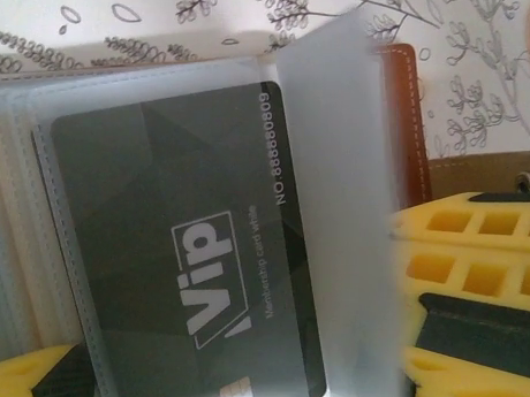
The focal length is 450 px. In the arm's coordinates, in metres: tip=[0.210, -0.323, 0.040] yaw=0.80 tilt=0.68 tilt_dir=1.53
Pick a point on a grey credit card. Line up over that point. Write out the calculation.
Grey credit card: pixel (180, 185)
Spot straight below the gripper: (201, 350)
Error right in the image ~ -0.004 m
Error up in the image ~ 0.038 m
Image right, in the arm's axes = (cos(yaw), sin(yaw)) = (cos(0.80), sin(0.80)) = (0.697, 0.717)
Image up, in the arm's axes = (-sin(yaw), cos(yaw)) = (-0.717, 0.697)
Move = error right * image right + error up * image up = -0.004 * (0.697, 0.717) + 0.038 * (-0.717, 0.697) = (-0.030, 0.024) m
Target = tip + move = (0.210, -0.323) + (-0.030, 0.024) = (0.180, -0.299) m
Length of the move = sqrt((-0.030)**2 + 0.024**2) = 0.038 m
Already lined up (within 0.02 m)? 0.038 >= 0.02, so no
